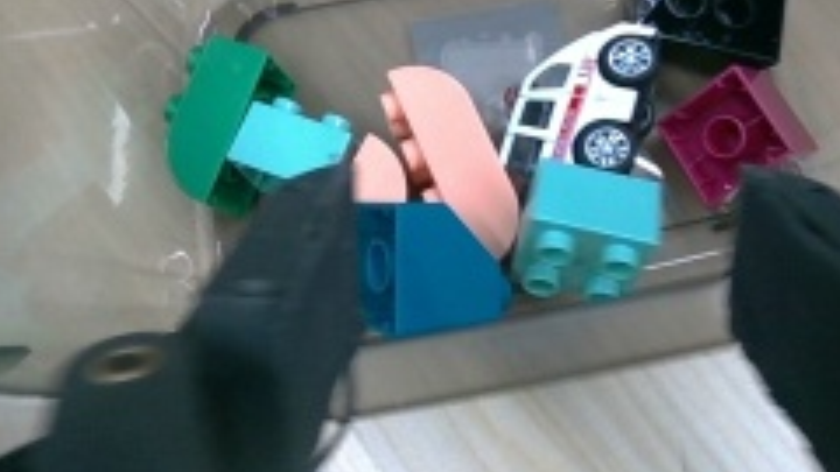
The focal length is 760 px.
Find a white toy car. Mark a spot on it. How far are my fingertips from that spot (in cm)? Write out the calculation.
Where the fingertips would meet: pixel (542, 215), depth ≈ 11.2 cm
White toy car: pixel (582, 106), depth ≈ 21.2 cm
Ahead = object depth − fingertip depth = 21.2 − 11.2 = 10.0 cm
Right of the fingertips ≈ 1.9 cm
Down from the fingertips ≈ -2.4 cm
Total distance = √(ahead² + right² + down²) = √(10.0² + 1.9² + (-2.4)²) = 10.5 cm
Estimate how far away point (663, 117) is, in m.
0.25
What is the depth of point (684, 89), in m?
0.25
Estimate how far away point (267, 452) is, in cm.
7.3
